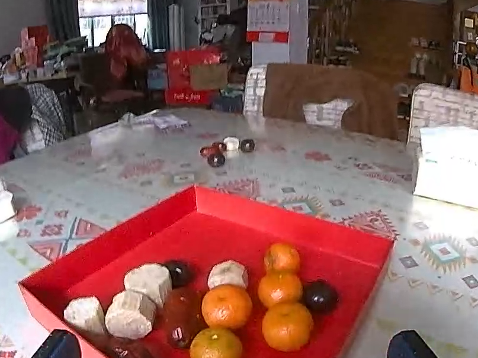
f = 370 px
which one is more distant the orange located at (287,322) or the red tray -> the red tray
Determine whether the orange located at (287,322) is narrower than 3.2 inches. Answer yes or no. -> yes
Give the depth of the white tissue box located at (445,181) relative to the camera. Give it in inches. -> 17.4 inches
